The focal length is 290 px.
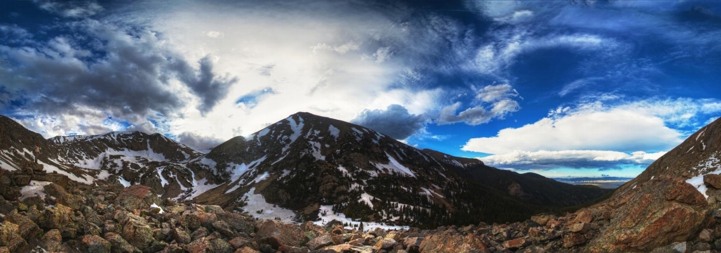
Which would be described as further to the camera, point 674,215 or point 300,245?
point 300,245

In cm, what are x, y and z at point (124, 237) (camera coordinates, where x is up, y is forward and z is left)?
(-586, 1520, 1248)

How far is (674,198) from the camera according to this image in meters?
13.3

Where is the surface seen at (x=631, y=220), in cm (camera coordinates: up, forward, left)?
(-425, 1294, -1220)

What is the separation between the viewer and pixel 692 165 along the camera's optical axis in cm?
6569

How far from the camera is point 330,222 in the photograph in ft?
140

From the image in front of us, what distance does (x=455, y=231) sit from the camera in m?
27.8

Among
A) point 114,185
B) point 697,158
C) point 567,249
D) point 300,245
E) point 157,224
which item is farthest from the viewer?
point 697,158

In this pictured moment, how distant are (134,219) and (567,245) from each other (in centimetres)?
2323

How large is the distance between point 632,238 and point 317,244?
55.1ft

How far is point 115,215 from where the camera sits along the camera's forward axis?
16.6 metres

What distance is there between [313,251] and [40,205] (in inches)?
580

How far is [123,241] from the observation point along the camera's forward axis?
47.6 feet

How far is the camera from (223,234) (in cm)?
1878

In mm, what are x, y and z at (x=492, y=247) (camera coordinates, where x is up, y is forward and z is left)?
(-6752, 16031, -7336)

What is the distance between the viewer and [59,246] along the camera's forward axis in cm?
1287

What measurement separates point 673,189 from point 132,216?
92.6 feet

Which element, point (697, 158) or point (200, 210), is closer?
point (200, 210)

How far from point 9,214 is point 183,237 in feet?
23.4

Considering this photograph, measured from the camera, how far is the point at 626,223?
42.5ft

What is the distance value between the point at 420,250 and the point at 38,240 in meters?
18.4

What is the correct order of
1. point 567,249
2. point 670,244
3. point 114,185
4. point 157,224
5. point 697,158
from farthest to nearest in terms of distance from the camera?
point 697,158 → point 114,185 → point 157,224 → point 567,249 → point 670,244

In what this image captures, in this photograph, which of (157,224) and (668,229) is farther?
(157,224)
